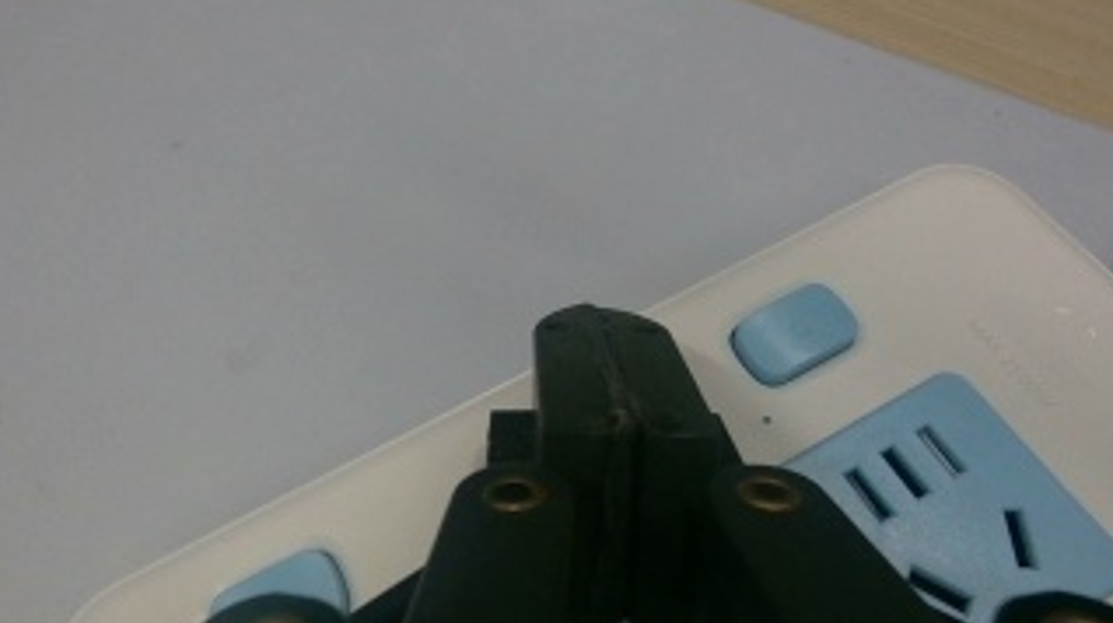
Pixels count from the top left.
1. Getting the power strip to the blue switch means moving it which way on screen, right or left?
left
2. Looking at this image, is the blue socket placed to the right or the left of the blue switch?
right
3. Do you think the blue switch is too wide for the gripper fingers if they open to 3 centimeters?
no
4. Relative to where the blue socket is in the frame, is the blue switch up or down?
up
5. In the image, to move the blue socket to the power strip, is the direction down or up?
up
